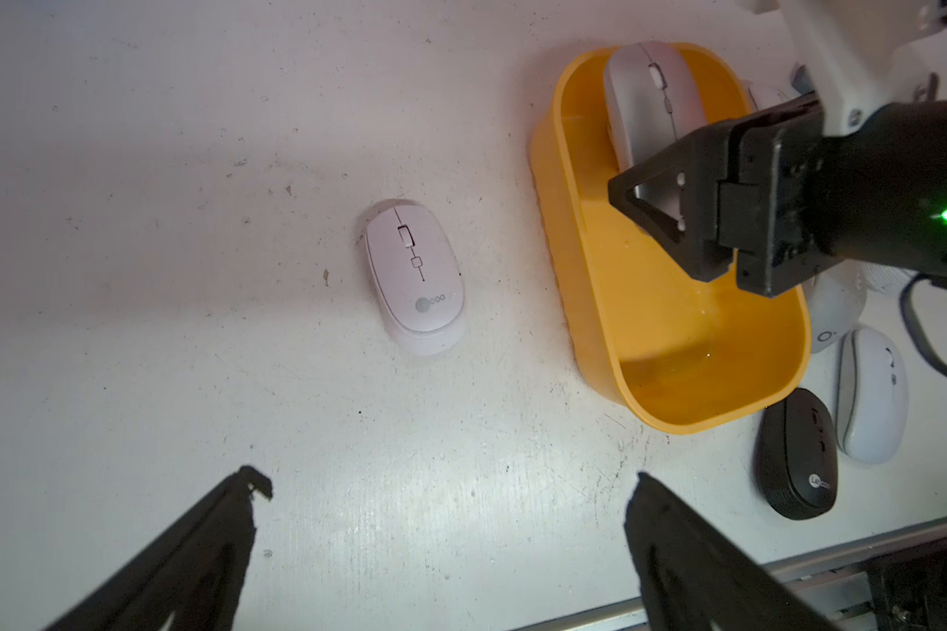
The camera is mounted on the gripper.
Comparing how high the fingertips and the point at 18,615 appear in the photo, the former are higher.
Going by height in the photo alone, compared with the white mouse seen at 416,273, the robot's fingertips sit lower.
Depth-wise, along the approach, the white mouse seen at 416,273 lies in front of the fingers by 17 centimetres.
